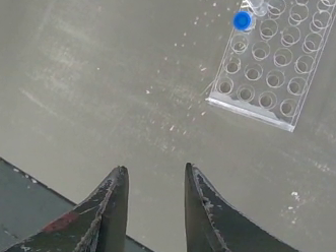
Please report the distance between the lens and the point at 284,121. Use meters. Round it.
~0.36 m
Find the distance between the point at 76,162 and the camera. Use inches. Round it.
~16 in
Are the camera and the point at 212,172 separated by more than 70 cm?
no
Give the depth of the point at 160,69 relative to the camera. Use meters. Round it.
~0.38 m
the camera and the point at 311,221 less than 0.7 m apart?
yes
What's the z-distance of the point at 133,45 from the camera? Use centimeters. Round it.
~38 cm
